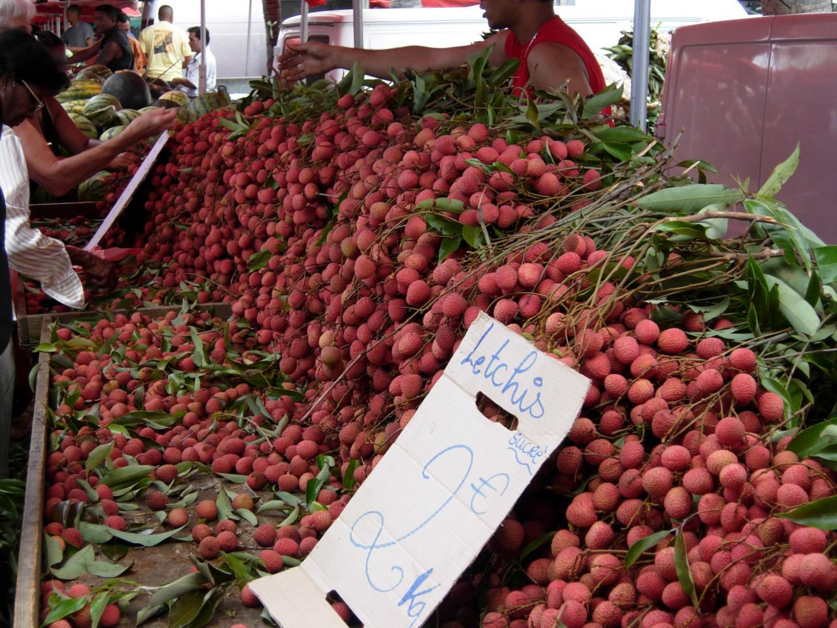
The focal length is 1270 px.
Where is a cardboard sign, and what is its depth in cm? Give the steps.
Position in the image: (128, 191)
Edges: (89, 250), (167, 133)
Span in pixels = √((167 - 89)² + (250 - 133)²) = 141 px
Actual span ≈ 34.6 cm
Distance from the camera = focal length × actual span / span in pixels = 1270 × 34.6 / 141 = 311.6 cm
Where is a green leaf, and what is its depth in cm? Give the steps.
Position in the image: (690, 197)
Edges: (636, 203), (741, 193)
Span in pixels = √((741 - 636)² + (203 - 193)²) = 105 px
Actual span ≈ 17.4 cm
Distance from the camera = focal length × actual span / span in pixels = 1270 × 17.4 / 105 = 210.5 cm
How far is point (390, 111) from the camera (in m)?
2.612
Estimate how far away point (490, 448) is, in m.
1.945
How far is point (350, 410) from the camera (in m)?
2.292
